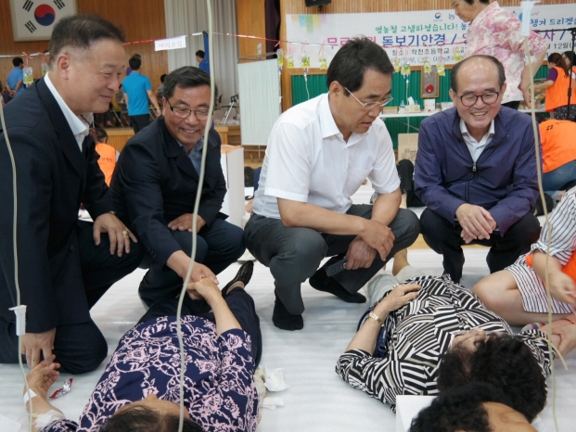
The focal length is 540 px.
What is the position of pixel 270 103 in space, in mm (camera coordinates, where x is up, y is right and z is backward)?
(1413, -222, -6775)

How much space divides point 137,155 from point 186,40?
27.6 ft

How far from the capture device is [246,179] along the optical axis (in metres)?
4.73

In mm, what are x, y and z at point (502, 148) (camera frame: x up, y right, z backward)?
(281, 896, -2273)

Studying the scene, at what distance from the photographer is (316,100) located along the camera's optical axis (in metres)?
2.12

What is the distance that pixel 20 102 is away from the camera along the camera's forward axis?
5.38 feet

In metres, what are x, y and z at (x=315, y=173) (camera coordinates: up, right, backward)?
(0.17, 0.11, -2.12)

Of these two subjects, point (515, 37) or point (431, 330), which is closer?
point (431, 330)

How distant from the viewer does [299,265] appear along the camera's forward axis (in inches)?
77.5

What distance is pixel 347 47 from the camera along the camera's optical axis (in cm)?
197

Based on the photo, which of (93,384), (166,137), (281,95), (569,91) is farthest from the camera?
(281,95)

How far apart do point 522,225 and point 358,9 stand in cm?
589

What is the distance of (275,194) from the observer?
6.63 ft

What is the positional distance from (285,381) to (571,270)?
0.98 metres

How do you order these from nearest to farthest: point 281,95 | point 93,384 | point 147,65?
point 93,384 → point 281,95 → point 147,65

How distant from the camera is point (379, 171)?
226 cm

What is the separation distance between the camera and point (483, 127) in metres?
2.26

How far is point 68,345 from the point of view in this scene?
1759 mm

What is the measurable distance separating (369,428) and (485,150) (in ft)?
4.35

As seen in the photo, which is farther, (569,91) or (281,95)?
(281,95)

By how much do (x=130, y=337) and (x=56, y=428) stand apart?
0.34m

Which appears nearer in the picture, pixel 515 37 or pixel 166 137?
pixel 166 137

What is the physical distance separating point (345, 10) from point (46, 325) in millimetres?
6743
